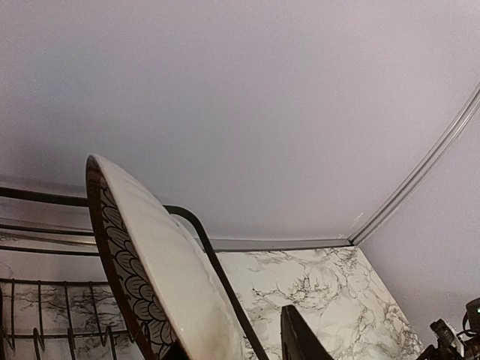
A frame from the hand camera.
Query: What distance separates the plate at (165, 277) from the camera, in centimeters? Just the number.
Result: 6.1
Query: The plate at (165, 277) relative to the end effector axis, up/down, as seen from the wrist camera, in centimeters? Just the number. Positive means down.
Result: -4.0
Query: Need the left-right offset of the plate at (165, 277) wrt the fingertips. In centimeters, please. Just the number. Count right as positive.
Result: -2.2
